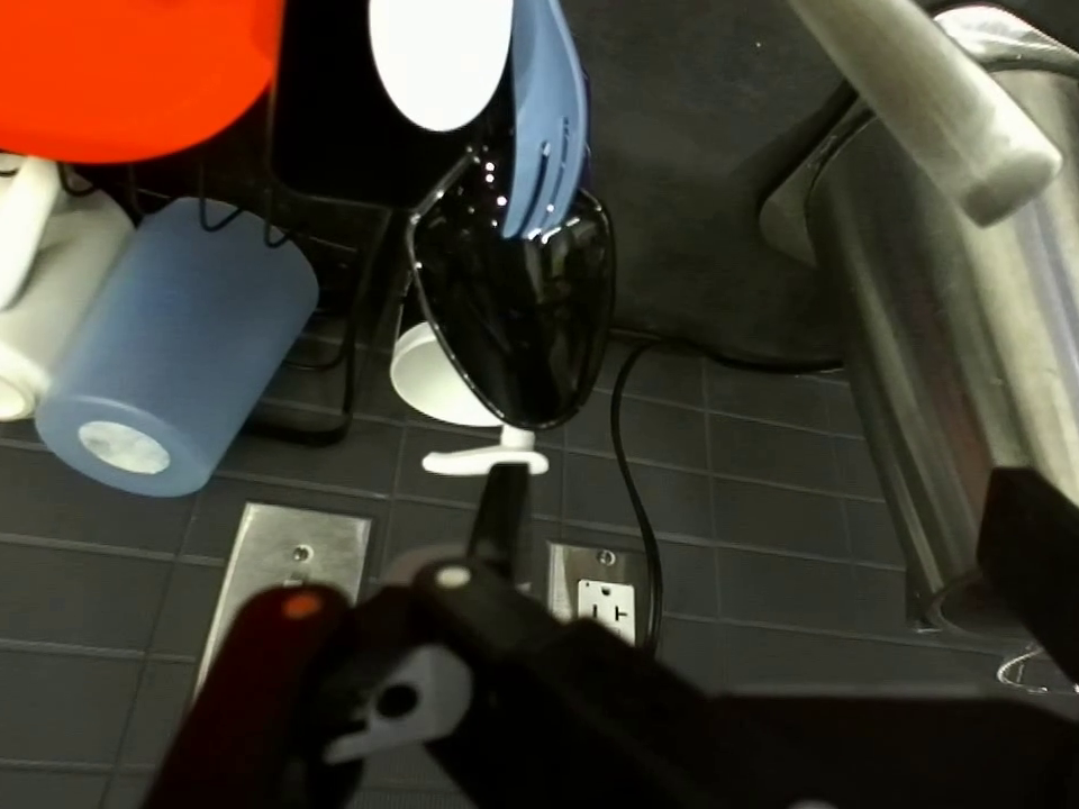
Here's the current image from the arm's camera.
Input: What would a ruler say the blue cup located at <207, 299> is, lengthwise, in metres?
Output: 0.136 metres.
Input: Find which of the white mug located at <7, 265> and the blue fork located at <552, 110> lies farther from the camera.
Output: The white mug.
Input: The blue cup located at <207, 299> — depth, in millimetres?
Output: 368 millimetres.
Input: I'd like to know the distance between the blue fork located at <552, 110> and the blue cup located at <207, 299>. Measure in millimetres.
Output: 237 millimetres.
